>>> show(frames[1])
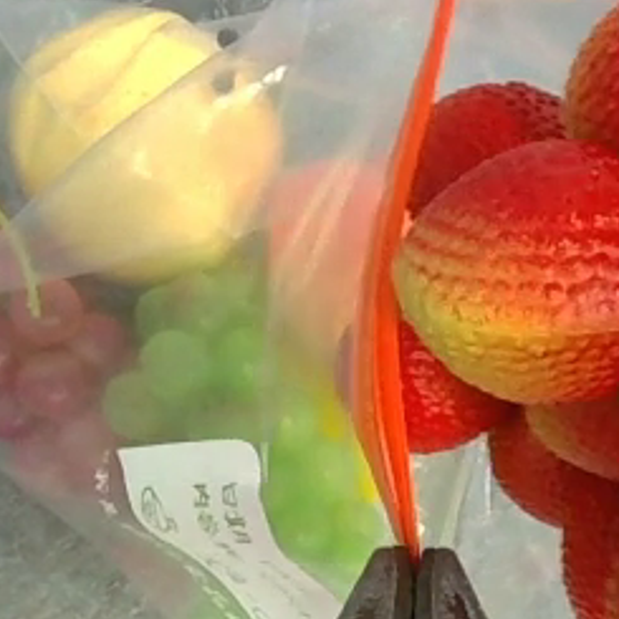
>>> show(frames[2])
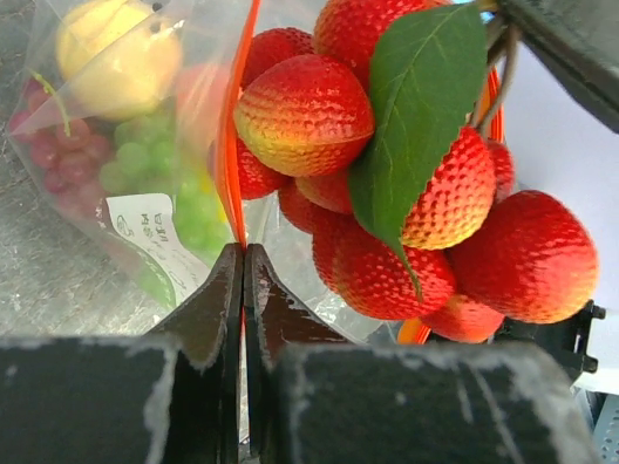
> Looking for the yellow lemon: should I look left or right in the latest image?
Left.
